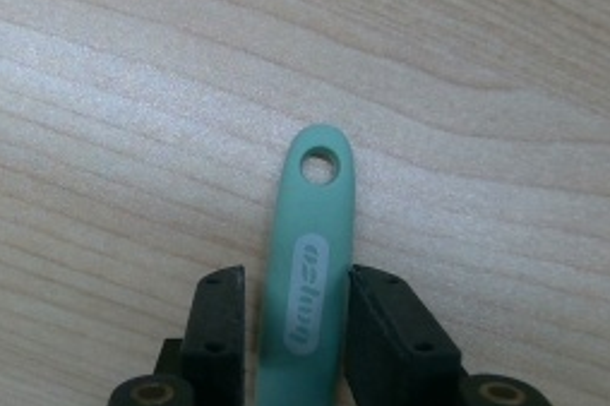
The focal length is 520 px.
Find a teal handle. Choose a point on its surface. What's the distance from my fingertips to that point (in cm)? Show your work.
Where the fingertips would meet: pixel (294, 306), depth ≈ 11.2 cm
Teal handle: pixel (313, 227), depth ≈ 9.1 cm
Ahead = object depth − fingertip depth = 9.1 − 11.2 = -2.1 cm
Right of the fingertips ≈ 0.2 cm
Down from the fingertips ≈ -1.5 cm
Distance = √(ahead² + right² + down²) = √((-2.1)² + 0.2² + (-1.5)²) = 2.6 cm
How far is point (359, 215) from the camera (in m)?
0.113
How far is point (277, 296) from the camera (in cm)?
9.2
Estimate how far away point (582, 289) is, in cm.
11.3
